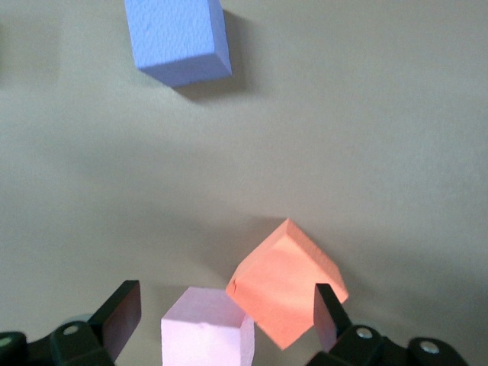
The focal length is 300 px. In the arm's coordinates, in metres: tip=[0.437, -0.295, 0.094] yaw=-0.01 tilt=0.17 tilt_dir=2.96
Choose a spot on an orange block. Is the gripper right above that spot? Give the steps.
Orange block: pixel (271, 285)
Spot straight below the gripper: (242, 270)
Gap right in the picture ≈ 0.021 m
Gap up in the picture ≈ -0.010 m
Picture right, in the arm's axes = (cos(yaw), sin(yaw)) = (cos(-0.01), sin(-0.01)) = (1.000, -0.010)
Picture up, in the arm's axes = (-sin(yaw), cos(yaw)) = (0.010, 1.000)
Move = gap right × picture right + gap up × picture up = 0.021 × (1.000, -0.010) + (-0.010) × (0.010, 1.000) = (0.021, -0.010) m
New position = tip + move = (0.437, -0.295) + (0.021, -0.010) = (0.458, -0.305) m
Distance to move = √(0.021² + (-0.010)²) = 0.023 m
Lined up (within 0.02 m)? 0.023 ≥ 0.02, so no
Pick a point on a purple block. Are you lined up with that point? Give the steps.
Purple block: pixel (207, 331)
Spot straight below the gripper: (242, 270)
Gap right in the picture ≈ -0.027 m
Gap up in the picture ≈ -0.047 m
Picture right, in the arm's axes = (cos(yaw), sin(yaw)) = (cos(-0.01), sin(-0.01)) = (1.000, -0.010)
Picture up, in the arm's axes = (-sin(yaw), cos(yaw)) = (0.010, 1.000)
Move = gap right × picture right + gap up × picture up = -0.027 × (1.000, -0.010) + (-0.047) × (0.010, 1.000) = (-0.027, -0.047) m
New position = tip + move = (0.437, -0.295) + (-0.027, -0.047) = (0.410, -0.342) m
Distance to move = √((-0.027)² + (-0.047)²) = 0.054 m
Lined up (within 0.02 m)? 0.054 ≥ 0.02, so no
